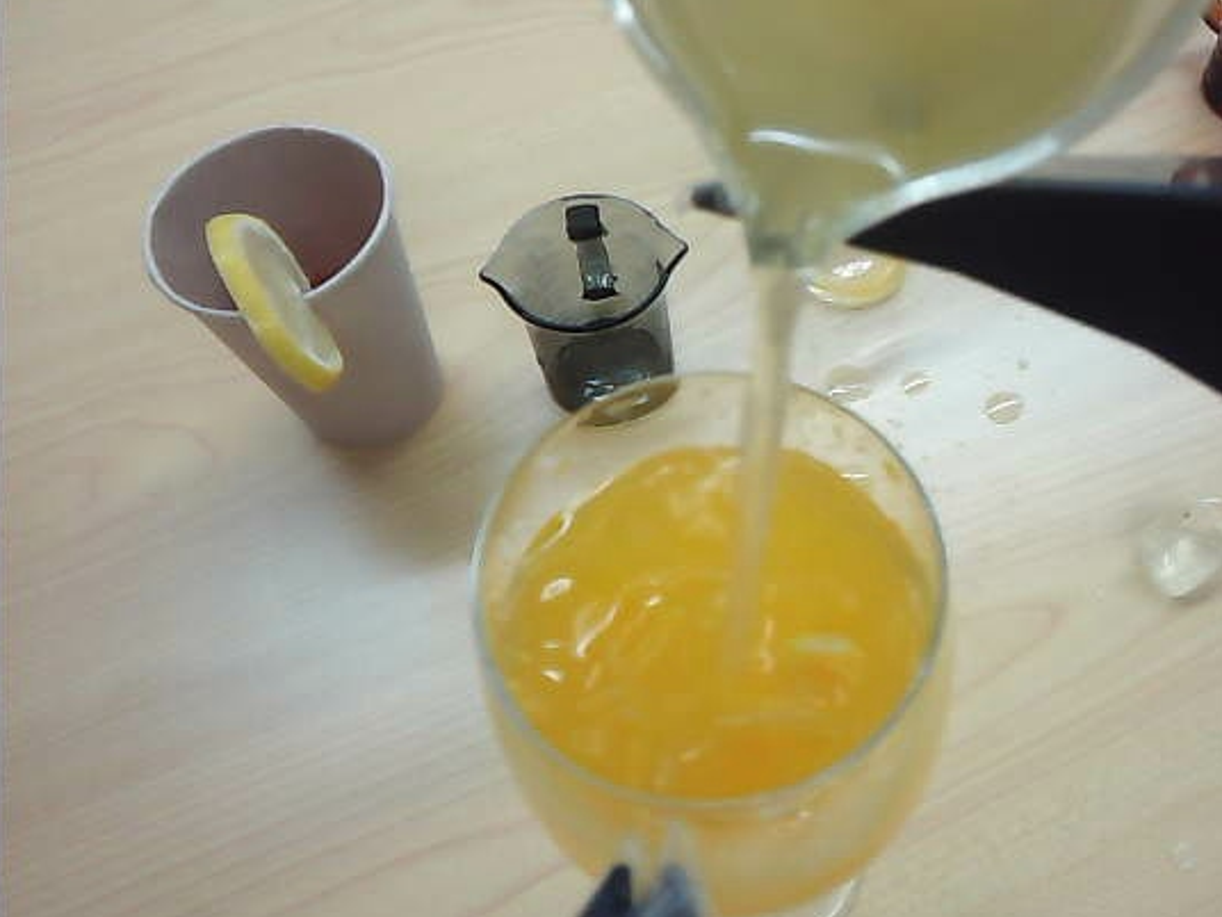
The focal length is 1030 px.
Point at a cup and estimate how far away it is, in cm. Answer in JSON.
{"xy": [315, 183], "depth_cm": 34.4}
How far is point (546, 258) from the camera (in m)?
0.37
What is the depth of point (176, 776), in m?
0.33
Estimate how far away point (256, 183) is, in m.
0.34
